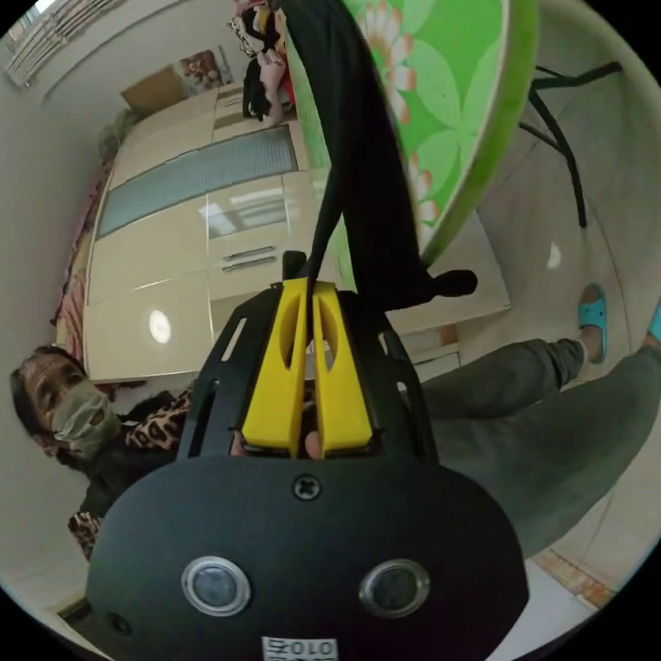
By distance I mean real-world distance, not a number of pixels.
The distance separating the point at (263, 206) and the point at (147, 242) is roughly 81.6 centimeters.
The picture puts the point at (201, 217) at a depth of 114.8 centimeters.
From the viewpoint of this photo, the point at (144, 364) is 110.1 centimeters away.
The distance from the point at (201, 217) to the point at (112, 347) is 102.8 centimeters.
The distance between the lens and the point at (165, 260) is 112.4 centimeters.
